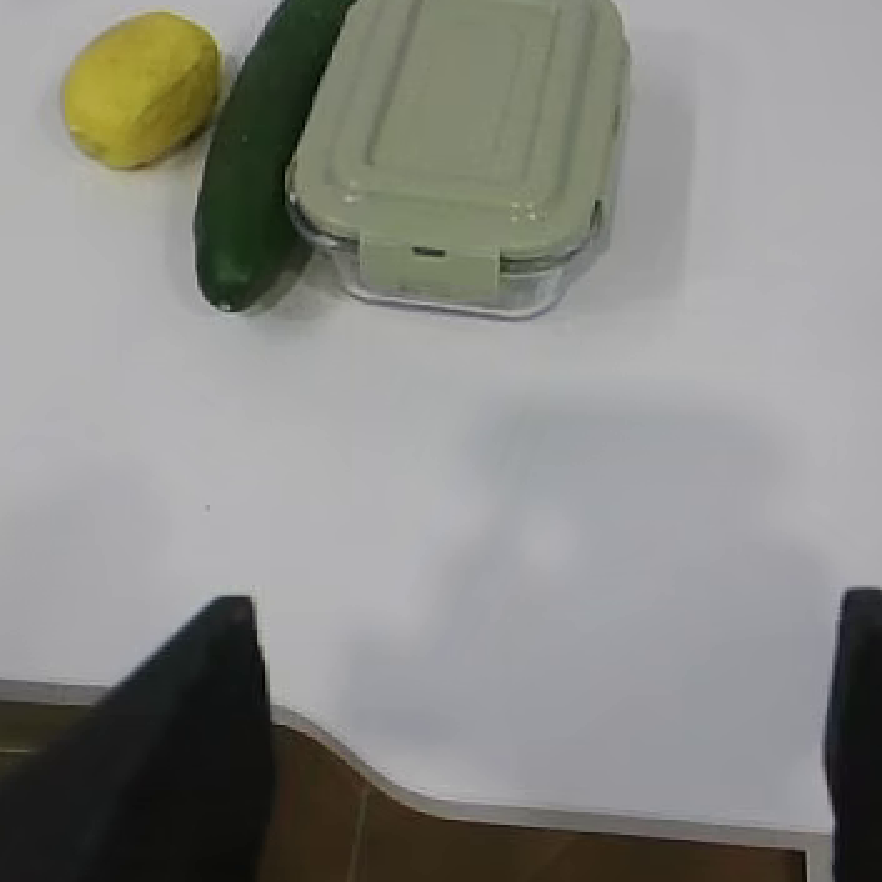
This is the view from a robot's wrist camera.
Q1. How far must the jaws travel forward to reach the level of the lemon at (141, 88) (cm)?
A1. ~36.8 cm

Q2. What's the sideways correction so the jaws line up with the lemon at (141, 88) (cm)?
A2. Left by 14.1 cm

